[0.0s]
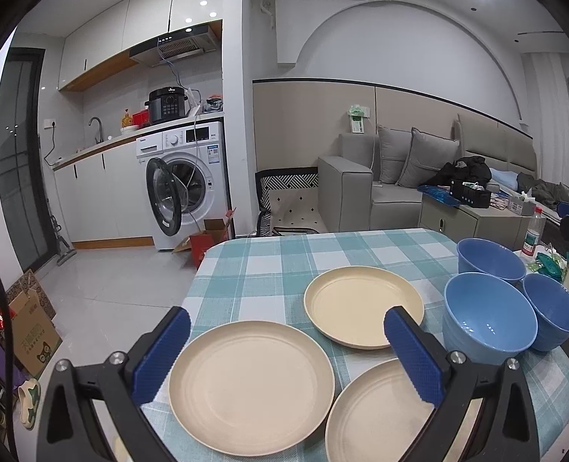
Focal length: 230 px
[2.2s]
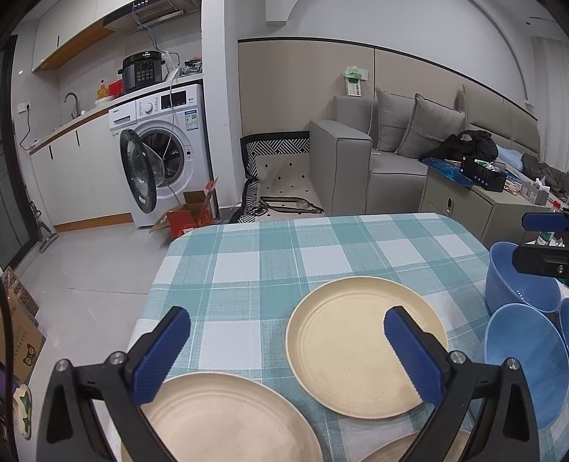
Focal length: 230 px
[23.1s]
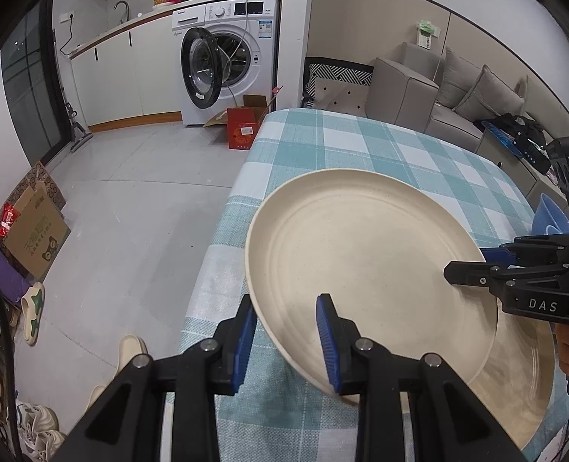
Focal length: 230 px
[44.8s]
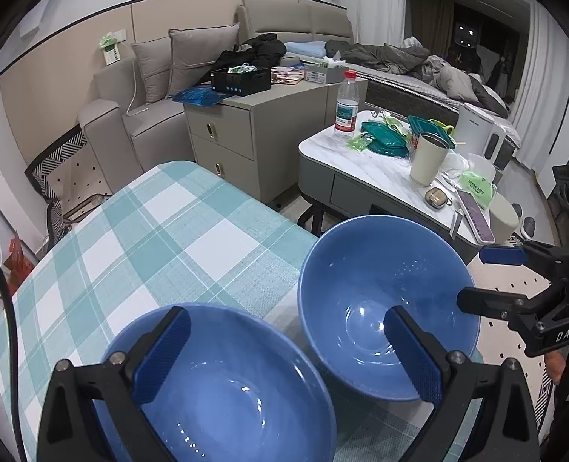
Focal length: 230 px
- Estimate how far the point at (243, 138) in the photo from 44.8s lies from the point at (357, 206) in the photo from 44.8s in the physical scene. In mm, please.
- 382 mm
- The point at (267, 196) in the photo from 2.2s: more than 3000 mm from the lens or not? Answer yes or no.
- no
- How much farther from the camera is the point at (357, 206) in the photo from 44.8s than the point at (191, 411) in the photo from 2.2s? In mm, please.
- 434 mm
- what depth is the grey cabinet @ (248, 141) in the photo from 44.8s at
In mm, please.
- 641 mm
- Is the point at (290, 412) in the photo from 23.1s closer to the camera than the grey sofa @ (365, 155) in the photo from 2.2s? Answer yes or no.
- yes
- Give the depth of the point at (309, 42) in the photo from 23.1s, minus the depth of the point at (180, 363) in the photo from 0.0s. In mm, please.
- 1057 mm
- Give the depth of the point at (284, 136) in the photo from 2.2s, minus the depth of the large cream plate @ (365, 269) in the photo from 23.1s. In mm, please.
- 1528 mm
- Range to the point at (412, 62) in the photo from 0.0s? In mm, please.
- 1507 mm
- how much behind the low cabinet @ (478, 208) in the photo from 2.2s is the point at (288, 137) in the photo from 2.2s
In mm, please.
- 1091 mm
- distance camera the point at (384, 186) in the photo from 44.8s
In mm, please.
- 524 mm
